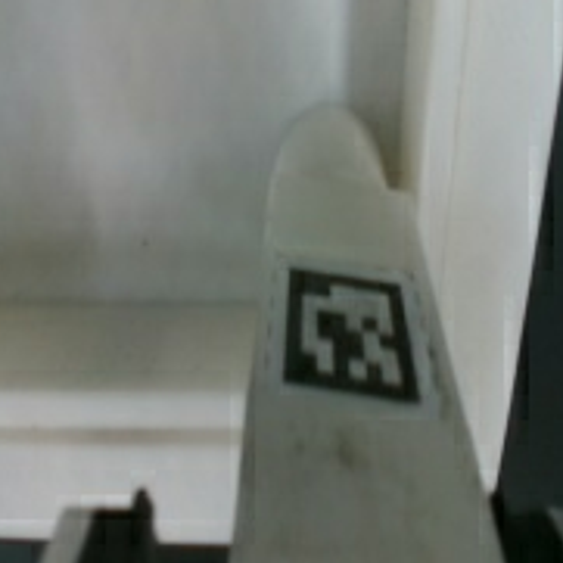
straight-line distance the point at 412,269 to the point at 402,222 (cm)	1.1
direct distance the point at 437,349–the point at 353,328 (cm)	1.4
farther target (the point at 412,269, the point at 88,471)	point at 88,471
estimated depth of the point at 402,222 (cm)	10.4
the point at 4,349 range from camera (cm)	13.8
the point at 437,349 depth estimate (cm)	8.2
